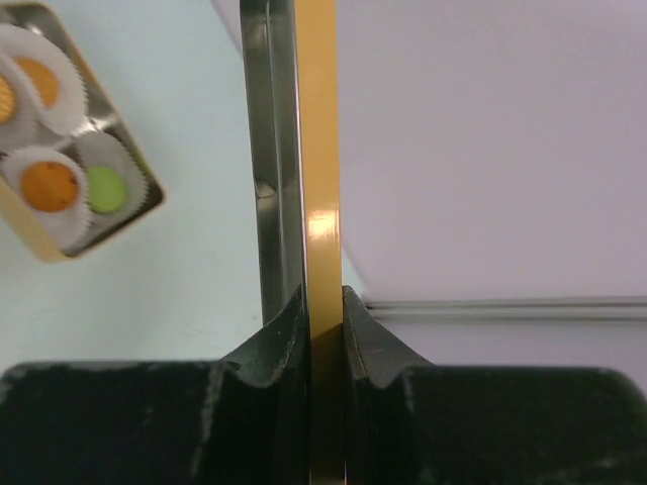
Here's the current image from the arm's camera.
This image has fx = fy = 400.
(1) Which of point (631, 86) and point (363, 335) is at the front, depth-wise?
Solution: Point (363, 335) is closer to the camera.
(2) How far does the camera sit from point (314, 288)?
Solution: I'd estimate 10.2 centimeters.
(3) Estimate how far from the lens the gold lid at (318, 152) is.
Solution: 9.8 centimeters.
